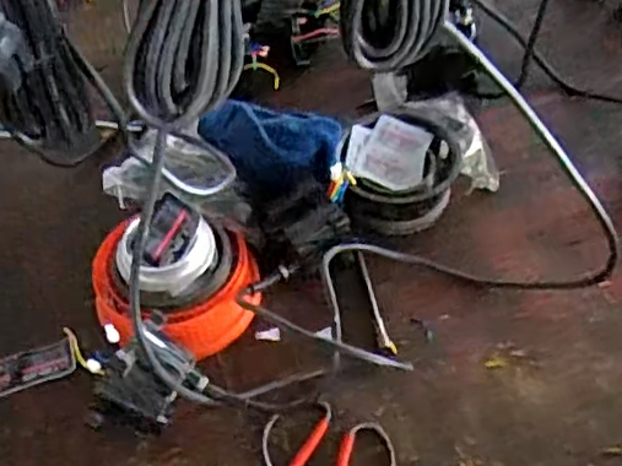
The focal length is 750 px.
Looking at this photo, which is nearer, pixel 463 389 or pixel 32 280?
pixel 463 389

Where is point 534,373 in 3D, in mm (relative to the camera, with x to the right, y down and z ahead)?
(210, 132, 717)

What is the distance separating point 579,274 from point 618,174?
0.14 metres

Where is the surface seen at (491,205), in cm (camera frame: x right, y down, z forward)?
(20.3, -3.1, 85.7)

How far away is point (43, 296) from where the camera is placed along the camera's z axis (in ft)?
2.87

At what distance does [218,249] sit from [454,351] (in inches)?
9.87

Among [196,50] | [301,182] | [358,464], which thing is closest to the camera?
[196,50]

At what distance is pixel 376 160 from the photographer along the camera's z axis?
2.653 ft

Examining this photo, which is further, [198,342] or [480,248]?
[480,248]

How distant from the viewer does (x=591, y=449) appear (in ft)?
2.22

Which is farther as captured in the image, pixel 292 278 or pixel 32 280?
pixel 32 280

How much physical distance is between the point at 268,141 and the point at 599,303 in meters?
0.37

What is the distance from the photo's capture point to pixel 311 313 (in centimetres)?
75.6

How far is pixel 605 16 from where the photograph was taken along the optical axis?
99.7 cm

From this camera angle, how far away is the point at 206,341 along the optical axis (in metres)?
0.70

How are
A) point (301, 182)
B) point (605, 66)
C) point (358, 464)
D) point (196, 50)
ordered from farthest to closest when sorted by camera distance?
point (605, 66)
point (301, 182)
point (358, 464)
point (196, 50)

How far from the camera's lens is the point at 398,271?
31.15 inches

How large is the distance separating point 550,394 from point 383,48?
0.38 m

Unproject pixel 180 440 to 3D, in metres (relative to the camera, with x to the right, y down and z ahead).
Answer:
(-0.119, 0.191, 0.680)

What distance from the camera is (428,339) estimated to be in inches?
29.27

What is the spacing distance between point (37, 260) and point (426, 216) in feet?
1.50

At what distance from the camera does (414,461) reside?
2.210ft

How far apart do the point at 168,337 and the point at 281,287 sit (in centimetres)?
13.2
